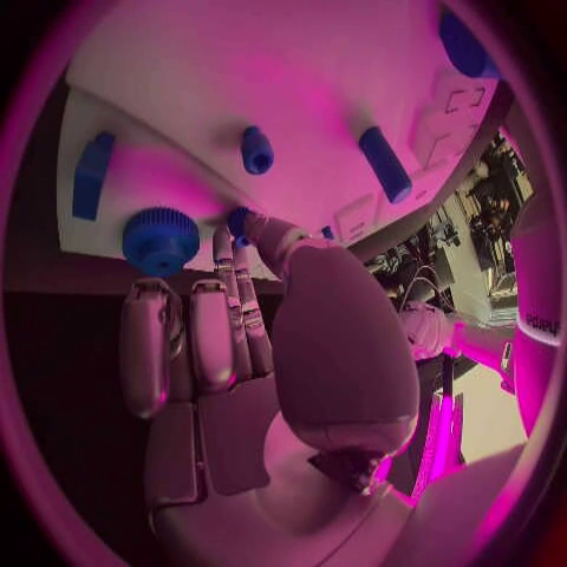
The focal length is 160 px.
the short blue peg depth from viewpoint:
2.1in.
spatial distance the blue cylinder to the blue gear:
5.8in.
the short blue peg overall length:
0.8in.
camera range to the blue gear:
3.5in.
the blue cylinder distance from lens:
2.6in.
